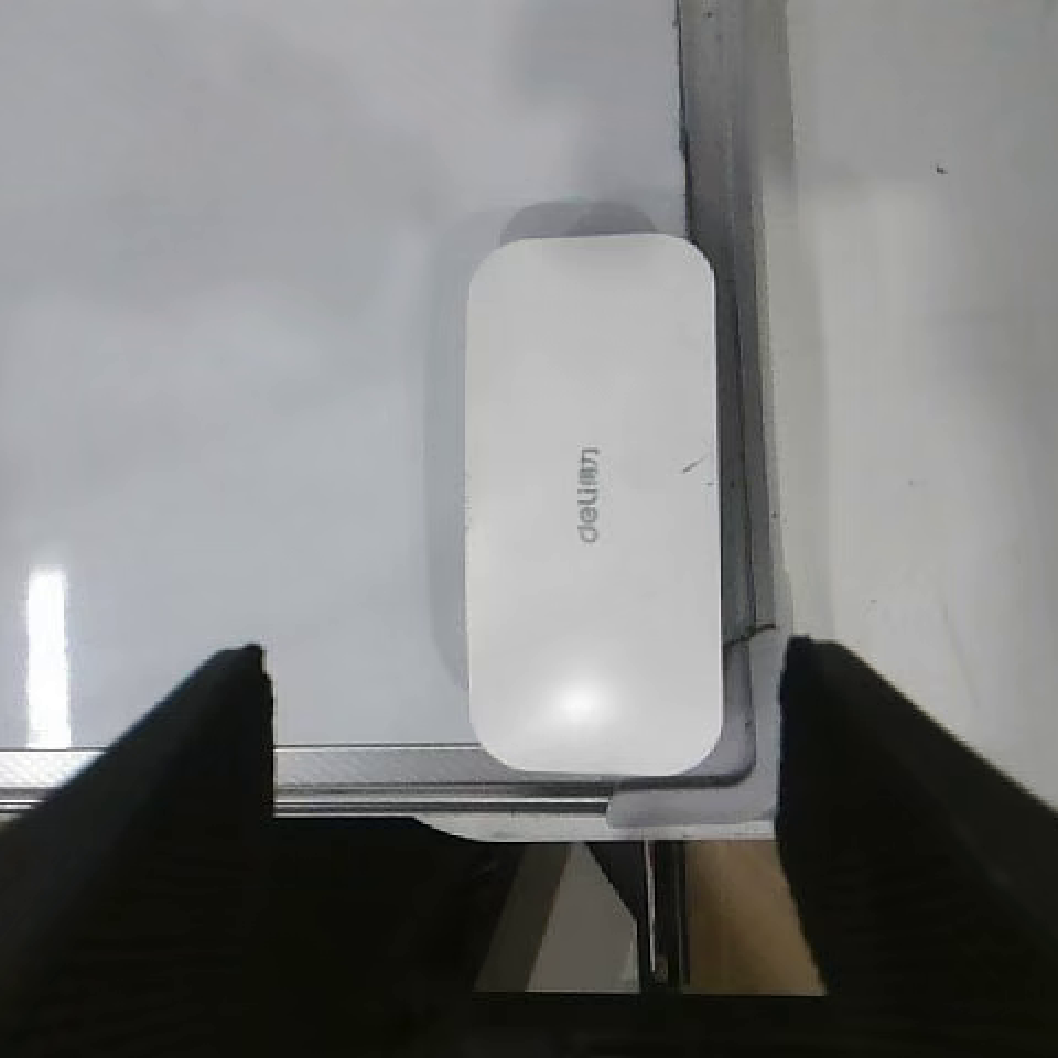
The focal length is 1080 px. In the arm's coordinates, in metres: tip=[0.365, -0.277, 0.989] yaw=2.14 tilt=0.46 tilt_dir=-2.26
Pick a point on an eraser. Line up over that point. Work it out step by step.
Eraser: at (591, 565)
Spot straight below the gripper: (599, 596)
Error right in the picture ≈ -0.002 m
Error up in the picture ≈ 0.007 m
Picture right, in the arm's axes = (cos(yaw), sin(yaw)) = (cos(2.14), sin(2.14)) = (-0.539, 0.842)
Picture up, in the arm's axes = (-sin(yaw), cos(yaw)) = (-0.842, -0.539)
Move = error right * picture right + error up * picture up = -0.002 * (-0.539, 0.842) + 0.007 * (-0.842, -0.539) = (-0.005, -0.005) m
Target = tip + move = (0.365, -0.277) + (-0.005, -0.005) = (0.360, -0.282) m
Length of the move = sqrt((-0.005)^2 + (-0.005)^2) = 0.007 m
Lined up already (within 0.02 m)? 0.007 < 0.02, so yes
